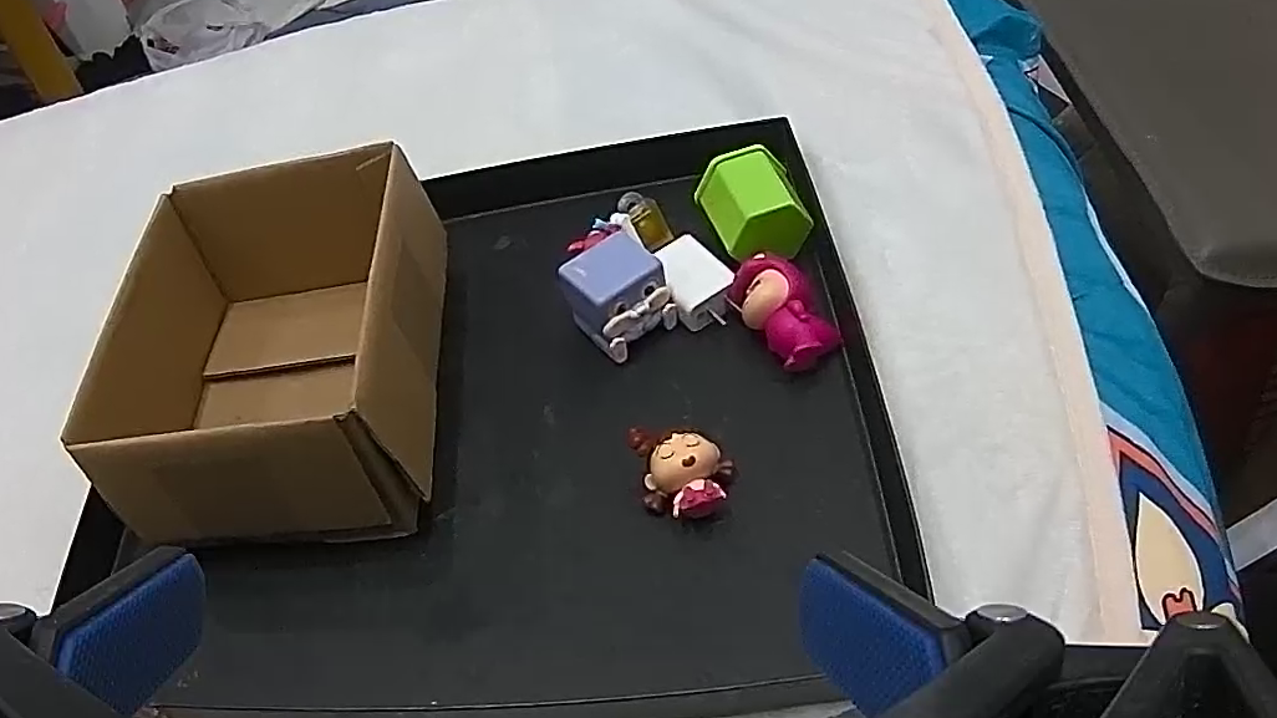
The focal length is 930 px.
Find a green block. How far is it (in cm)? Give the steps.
Location: (746, 193)
Opposite edges: (714, 229), (792, 186)
Size in the image = √((792 - 714)² + (229 - 186)²) = 89 px
Actual size ≈ 4.6 cm
Depth = focal length × actual size / size in the image = 930 × 4.6 / 89 = 48.1 cm
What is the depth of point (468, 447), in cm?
44.8
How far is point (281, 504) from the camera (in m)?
0.388
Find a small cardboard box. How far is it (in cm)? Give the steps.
Location: (261, 378)
Opposite edges: (94, 349), (438, 338)
Size in the image = √((438 - 94)² + (349 - 338)²) = 344 px
Actual size ≈ 16.7 cm
Depth = focal length × actual size / size in the image = 930 × 16.7 / 344 = 45.1 cm
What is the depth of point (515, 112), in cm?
62.0
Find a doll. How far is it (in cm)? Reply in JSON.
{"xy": [773, 294], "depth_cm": 42.7}
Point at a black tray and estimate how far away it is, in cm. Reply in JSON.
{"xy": [538, 602], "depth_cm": 38.3}
